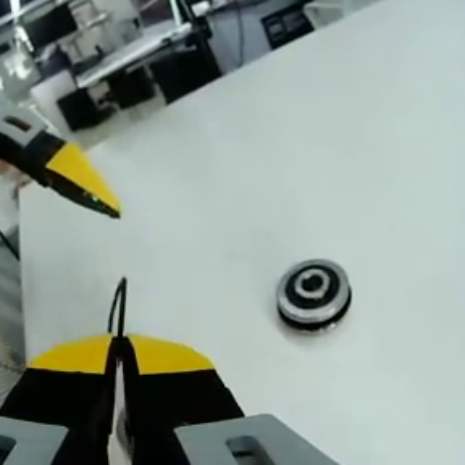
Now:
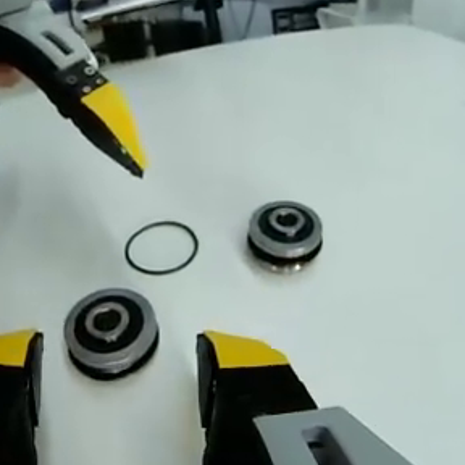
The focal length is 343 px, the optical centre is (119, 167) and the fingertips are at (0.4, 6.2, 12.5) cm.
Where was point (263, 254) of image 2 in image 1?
[296, 322]
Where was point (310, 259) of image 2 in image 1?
[343, 314]
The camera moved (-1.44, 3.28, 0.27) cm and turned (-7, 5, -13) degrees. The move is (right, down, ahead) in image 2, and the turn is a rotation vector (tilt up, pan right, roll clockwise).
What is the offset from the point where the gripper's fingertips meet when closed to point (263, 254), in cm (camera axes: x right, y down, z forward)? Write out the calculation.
Same point in image 1: (296, 322)
Lens distortion: too large to triangulate
Depth ≈ 16.1 cm
Right of the camera ≈ 7.4 cm
Down from the camera ≈ 4.4 cm
From the fingertips = (right, down, depth) - fingertips = (7.4, 4.4, 16.1) - (0.4, 6.2, 12.5) = (7.0, -1.8, 3.6) cm
Between the fingers? no
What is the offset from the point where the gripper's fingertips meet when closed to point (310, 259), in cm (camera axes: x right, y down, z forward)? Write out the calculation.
Same point in image 1: (343, 314)
Lens distortion: too large to triangulate
Depth ≈ 15.3 cm
Right of the camera ≈ 9.9 cm
Down from the camera ≈ 4.7 cm
From the fingertips = (right, down, depth) - fingertips = (9.9, 4.7, 15.3) - (0.4, 6.2, 12.5) = (9.5, -1.5, 2.8) cm
Between the fingers? no
